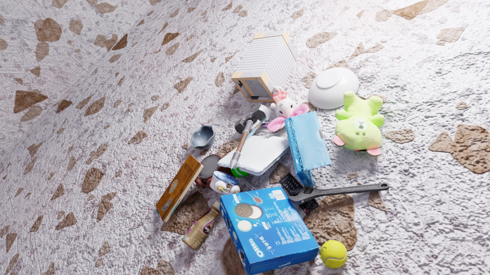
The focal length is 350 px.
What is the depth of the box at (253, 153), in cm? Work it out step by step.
Opposite edges: (218, 164), (288, 140)
Real span ≈ 24.6 cm
Span in the image = √((288 − 218)² + (164 − 140)²) = 74 px
Depth = focal length × real span / span in the image = 350 × 24.6 / 74 = 116.4 cm
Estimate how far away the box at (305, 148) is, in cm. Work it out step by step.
Opposite edges: (294, 116), (313, 185)
Real span ≈ 22.4 cm
Span in the image = √((313 − 294)² + (185 − 116)²) = 72 px
Depth = focal length × real span / span in the image = 350 × 22.4 / 72 = 108.9 cm
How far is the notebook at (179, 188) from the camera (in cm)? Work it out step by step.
Opposite edges: (197, 160), (160, 216)
Real span ≈ 24.0 cm
Span in the image = √((197 − 160)² + (216 − 160)²) = 67 px
Depth = focal length × real span / span in the image = 350 × 24.0 / 67 = 125.4 cm
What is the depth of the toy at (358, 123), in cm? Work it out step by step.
Opposite edges: (352, 91), (352, 150)
Real span ≈ 17.6 cm
Span in the image = 150 − 91 = 59 px
Depth = focal length × real span / span in the image = 350 × 17.6 / 59 = 104.4 cm
